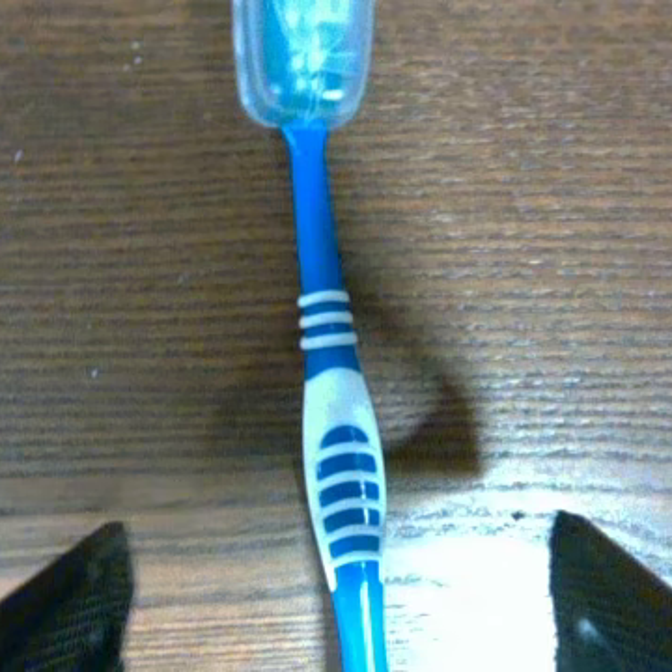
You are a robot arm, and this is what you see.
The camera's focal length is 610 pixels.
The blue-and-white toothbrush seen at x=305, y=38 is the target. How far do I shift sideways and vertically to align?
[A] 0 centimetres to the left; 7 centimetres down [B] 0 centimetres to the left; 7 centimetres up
B

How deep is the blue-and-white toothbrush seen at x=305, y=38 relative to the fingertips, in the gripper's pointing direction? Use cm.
3 centimetres

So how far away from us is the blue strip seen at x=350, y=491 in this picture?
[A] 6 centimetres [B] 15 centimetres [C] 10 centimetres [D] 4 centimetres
C

